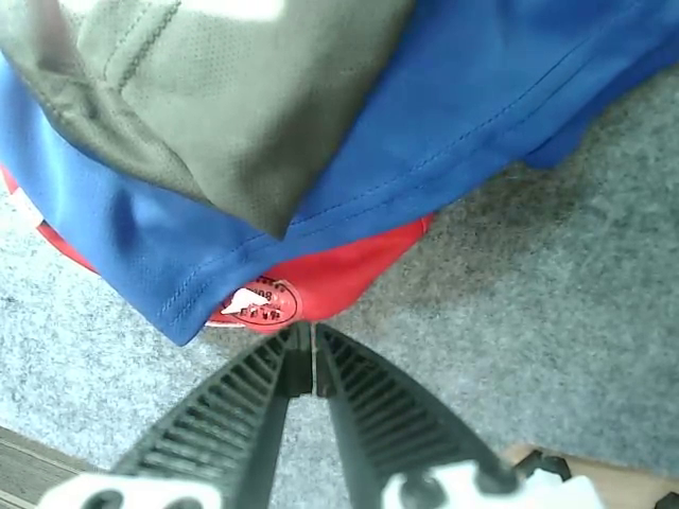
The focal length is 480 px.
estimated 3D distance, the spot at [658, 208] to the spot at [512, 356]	0.08 m
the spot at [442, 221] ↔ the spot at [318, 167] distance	0.08 m
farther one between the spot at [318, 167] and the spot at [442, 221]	the spot at [442, 221]
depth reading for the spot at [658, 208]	0.18 m
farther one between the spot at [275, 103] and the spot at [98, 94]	the spot at [98, 94]
